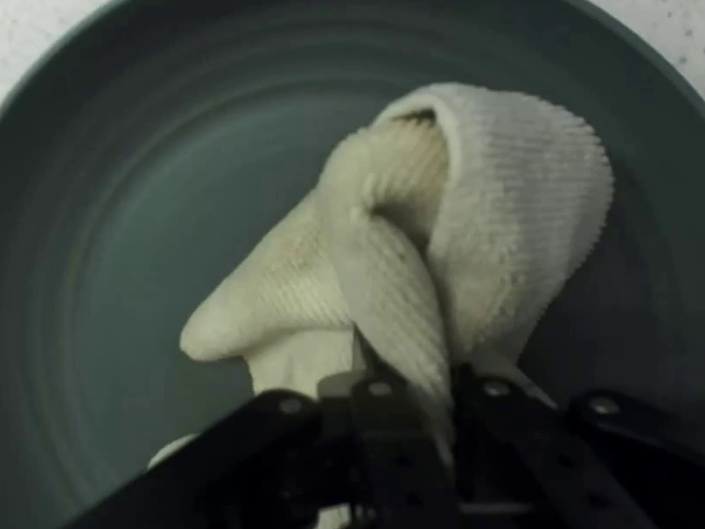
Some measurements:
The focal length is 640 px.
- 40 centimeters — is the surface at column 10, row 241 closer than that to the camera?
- yes
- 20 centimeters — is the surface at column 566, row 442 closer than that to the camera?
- yes
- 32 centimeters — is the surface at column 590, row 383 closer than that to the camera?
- yes
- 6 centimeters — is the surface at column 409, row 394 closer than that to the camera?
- no
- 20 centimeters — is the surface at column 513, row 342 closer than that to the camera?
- yes
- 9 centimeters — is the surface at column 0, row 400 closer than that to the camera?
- no
